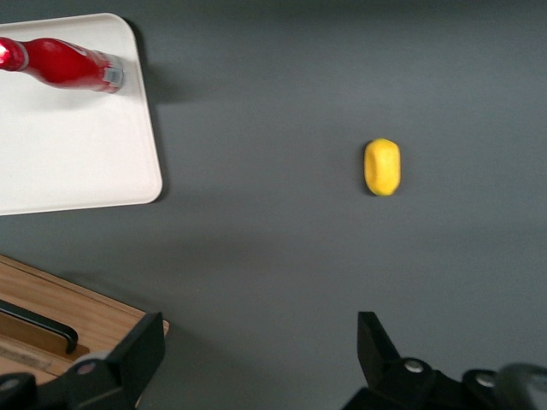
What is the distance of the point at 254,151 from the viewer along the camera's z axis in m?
0.49

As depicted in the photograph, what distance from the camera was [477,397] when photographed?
84mm

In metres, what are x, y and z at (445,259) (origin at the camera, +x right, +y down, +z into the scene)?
(0.274, 0.088, 0.533)

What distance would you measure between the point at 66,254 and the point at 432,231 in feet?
1.96

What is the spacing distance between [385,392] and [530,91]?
0.54 metres

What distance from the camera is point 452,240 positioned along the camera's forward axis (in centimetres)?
52.4

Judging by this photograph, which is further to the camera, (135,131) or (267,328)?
(267,328)

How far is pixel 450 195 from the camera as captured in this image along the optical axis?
50.3cm

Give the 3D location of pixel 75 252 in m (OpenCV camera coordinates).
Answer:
(-0.334, 0.078, 0.541)

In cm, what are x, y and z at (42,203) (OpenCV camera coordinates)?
(-37.3, -0.3, 51.8)

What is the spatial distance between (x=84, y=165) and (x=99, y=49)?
0.557 ft

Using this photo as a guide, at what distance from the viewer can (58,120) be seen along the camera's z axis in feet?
1.58

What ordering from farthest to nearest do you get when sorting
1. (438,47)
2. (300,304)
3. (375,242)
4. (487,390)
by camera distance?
(300,304), (375,242), (438,47), (487,390)

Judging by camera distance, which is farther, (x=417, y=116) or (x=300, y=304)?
(x=300, y=304)

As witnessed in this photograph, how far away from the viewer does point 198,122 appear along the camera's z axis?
479 millimetres

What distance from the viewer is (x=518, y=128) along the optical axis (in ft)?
1.55

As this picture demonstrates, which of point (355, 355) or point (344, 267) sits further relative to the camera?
point (355, 355)

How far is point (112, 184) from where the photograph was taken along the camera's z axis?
50.6 cm

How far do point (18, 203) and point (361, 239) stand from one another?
1.800 feet

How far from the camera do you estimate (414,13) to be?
0.43m

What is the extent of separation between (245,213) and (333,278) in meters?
0.18

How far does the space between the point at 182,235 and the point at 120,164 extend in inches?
5.65

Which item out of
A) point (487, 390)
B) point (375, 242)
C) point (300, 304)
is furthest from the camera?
point (300, 304)
